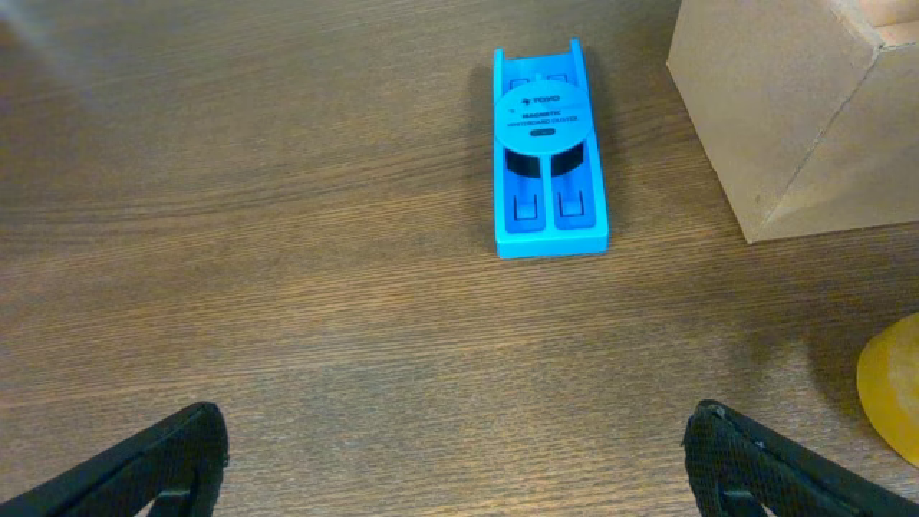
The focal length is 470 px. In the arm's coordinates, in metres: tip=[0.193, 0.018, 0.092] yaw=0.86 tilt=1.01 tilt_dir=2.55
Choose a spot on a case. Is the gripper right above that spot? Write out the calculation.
Case: at (546, 158)
Spot straight below the gripper: (504, 480)
Error right in the image ≈ 0.028 m
Error up in the image ≈ 0.142 m
Image right, in the arm's axes = (cos(yaw), sin(yaw)) = (cos(0.86), sin(0.86)) = (0.652, 0.758)
Image up, in the arm's axes = (-sin(yaw), cos(yaw)) = (-0.758, 0.652)
Move = error right · image right + error up · image up = 0.028 · (0.652, 0.758) + 0.142 · (-0.758, 0.652) = (-0.089, 0.114) m
Goal = tip + move = (0.193, 0.018) + (-0.089, 0.114) = (0.104, 0.132) m
Length of the move = √((-0.089)² + 0.114²) = 0.145 m
Lined up (within 0.02 m)? 0.145 ≥ 0.02, so no
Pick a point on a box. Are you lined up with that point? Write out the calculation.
Box: at (783, 102)
Spot straight below the gripper: (504, 480)
Error right in the image ≈ 0.116 m
Error up in the image ≈ 0.122 m
Image right, in the arm's axes = (cos(yaw), sin(yaw)) = (cos(0.86), sin(0.86)) = (0.652, 0.758)
Image up, in the arm's axes = (-sin(yaw), cos(yaw)) = (-0.758, 0.652)
Move = error right · image right + error up · image up = 0.116 · (0.652, 0.758) + 0.122 · (-0.758, 0.652) = (-0.017, 0.167) m
Goal = tip + move = (0.193, 0.018) + (-0.017, 0.167) = (0.176, 0.185) m
Length of the move = √((-0.017)² + 0.167²) = 0.168 m
Lined up (within 0.02 m)? 0.168 ≥ 0.02, so no
